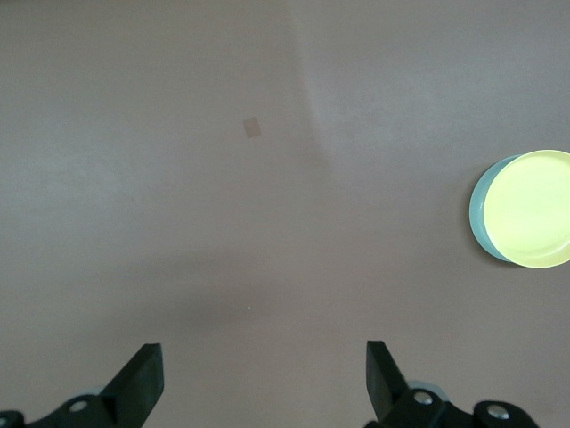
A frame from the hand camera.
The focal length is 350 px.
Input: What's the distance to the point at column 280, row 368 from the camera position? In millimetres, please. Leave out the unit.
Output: 609
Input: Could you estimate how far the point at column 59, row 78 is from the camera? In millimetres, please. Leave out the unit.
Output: 560
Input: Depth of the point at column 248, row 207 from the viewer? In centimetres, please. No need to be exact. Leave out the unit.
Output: 58
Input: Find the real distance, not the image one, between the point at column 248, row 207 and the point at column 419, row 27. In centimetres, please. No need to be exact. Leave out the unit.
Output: 39
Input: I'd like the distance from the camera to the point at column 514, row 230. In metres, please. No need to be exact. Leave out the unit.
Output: 0.55
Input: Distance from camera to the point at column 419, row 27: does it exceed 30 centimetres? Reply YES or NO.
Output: YES
